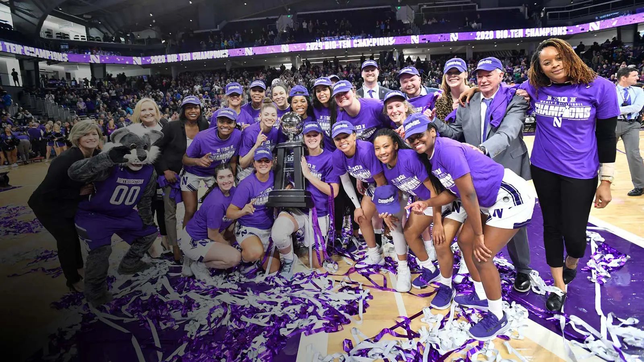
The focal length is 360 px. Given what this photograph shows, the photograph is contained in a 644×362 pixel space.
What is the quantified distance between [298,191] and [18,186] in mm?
1793

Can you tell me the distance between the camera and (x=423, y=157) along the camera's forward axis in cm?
243

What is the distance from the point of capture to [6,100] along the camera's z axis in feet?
4.19

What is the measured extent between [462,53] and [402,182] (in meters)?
27.0

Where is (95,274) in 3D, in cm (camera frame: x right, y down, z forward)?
(-129, 54, 203)

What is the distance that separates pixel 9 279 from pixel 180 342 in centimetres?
108

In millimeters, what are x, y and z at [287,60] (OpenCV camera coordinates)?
(-2385, -8285, 24328)

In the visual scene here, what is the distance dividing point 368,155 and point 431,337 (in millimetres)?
1373

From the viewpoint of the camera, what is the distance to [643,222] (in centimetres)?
372

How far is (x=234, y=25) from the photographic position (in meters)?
11.8

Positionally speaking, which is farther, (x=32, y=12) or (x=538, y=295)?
(x=538, y=295)

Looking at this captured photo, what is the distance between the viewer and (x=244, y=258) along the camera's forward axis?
3.04 m

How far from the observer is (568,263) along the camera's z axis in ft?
8.48

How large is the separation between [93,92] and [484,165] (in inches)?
91.7

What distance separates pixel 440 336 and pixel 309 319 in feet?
2.77

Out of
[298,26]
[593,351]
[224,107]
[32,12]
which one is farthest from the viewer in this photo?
[298,26]

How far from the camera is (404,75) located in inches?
130

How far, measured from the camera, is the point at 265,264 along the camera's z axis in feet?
10.2

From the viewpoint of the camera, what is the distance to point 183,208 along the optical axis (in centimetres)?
327

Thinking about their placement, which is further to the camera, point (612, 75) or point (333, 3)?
point (333, 3)

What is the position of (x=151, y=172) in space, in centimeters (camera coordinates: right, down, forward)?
(-110, -5, 229)

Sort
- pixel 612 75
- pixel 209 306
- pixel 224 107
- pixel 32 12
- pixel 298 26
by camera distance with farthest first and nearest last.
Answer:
pixel 298 26
pixel 612 75
pixel 224 107
pixel 209 306
pixel 32 12

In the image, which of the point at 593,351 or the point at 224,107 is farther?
the point at 224,107
